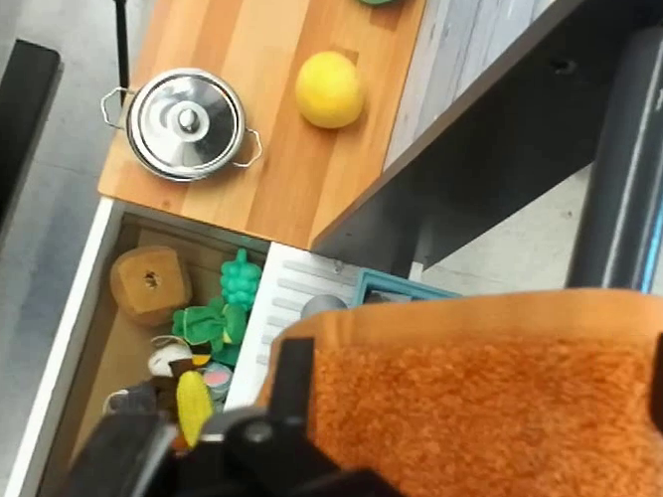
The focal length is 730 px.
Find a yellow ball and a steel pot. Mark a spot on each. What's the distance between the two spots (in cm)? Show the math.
Yellow ball: pixel (328, 90), depth ≈ 63.2 cm
Steel pot: pixel (187, 128), depth ≈ 62.5 cm
Difference in the image plane ≈ 12.5 cm
Depth difference = 63.2 − 62.5 = 0.7 cm
Distance = √(difference in the image plane² + depth difference²) = √(12.5² + 0.7²) = 12.5 cm
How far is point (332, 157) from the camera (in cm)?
66.9
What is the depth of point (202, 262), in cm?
71.7
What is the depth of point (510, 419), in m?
0.180
